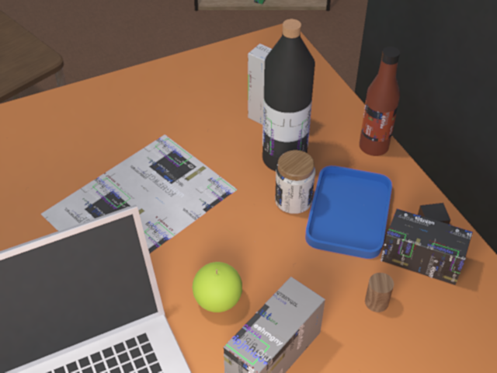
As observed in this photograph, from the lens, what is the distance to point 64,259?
1.042m

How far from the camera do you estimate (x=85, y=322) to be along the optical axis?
110.6cm

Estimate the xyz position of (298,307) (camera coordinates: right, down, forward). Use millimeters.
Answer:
(74, 179, 1072)

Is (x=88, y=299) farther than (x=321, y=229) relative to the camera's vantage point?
No

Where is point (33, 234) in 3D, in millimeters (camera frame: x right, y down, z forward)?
(-385, 85, 1288)

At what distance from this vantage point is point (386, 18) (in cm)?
175.3

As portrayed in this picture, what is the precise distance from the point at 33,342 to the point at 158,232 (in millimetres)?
304

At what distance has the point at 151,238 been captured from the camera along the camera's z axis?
128.2cm

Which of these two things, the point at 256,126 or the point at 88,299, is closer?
the point at 88,299

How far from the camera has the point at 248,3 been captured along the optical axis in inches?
126.31

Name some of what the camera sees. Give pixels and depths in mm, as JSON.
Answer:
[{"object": "jar", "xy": [294, 182], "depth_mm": 1256}, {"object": "bottle", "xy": [287, 95], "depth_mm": 1245}]

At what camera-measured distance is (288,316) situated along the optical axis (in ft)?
3.483

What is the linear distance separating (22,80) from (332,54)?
52.74 inches

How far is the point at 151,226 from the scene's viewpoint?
1.300m

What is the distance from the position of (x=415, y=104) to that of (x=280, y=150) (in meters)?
0.557

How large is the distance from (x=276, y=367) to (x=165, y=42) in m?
2.209

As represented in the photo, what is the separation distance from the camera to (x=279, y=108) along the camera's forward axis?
127.1 centimetres

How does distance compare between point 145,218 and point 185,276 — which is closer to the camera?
point 185,276
